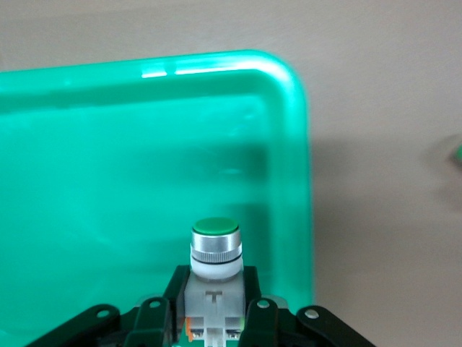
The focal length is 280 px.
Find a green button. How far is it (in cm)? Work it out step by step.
Position in the image: (211, 227)
Edges: (193, 226), (237, 226)
Span in pixels = 237 - 193 = 44 px
Real span: about 2.3 cm
Distance = focal length * real span / span in pixels = 280 * 2.3 / 44 = 14.6 cm
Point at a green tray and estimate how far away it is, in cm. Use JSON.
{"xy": [123, 152], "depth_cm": 21.4}
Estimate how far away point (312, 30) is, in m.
0.19
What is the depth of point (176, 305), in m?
0.12
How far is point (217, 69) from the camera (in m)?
0.18
